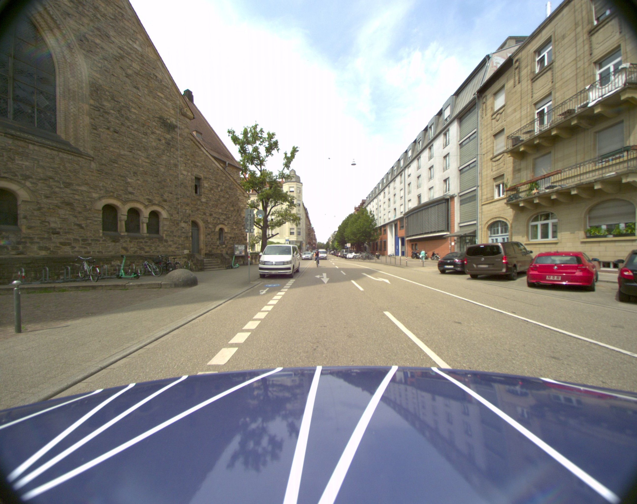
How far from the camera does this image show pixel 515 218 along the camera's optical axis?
16.3 meters

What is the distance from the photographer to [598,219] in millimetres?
11607

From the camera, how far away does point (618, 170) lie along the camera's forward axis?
1062cm

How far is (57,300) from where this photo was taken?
6.83 meters

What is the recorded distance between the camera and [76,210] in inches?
406

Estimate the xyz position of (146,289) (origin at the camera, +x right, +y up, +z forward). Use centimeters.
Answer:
(-658, -130, 846)

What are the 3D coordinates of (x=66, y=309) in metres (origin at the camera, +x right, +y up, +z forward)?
(-6.82, -1.48, 6.03)

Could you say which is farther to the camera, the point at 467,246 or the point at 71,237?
the point at 467,246

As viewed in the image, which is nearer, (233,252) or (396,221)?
(233,252)

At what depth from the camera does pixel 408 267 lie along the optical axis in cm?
2084

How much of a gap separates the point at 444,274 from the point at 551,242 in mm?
6339

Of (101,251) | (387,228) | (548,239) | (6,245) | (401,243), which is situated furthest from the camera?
(387,228)

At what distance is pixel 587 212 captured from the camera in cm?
1195

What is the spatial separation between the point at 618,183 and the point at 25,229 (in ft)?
85.3

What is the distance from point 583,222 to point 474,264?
6810 mm

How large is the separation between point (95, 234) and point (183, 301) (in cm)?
773

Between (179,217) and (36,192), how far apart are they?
235 inches

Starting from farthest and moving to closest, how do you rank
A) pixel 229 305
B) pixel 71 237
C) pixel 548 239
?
pixel 548 239 > pixel 71 237 > pixel 229 305

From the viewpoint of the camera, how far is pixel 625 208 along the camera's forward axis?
34.6ft

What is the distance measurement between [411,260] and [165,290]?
29.4m

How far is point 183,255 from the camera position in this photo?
48.7ft

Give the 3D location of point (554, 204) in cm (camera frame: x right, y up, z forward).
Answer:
(1422, 299, 1356)

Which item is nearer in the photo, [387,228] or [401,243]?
[401,243]
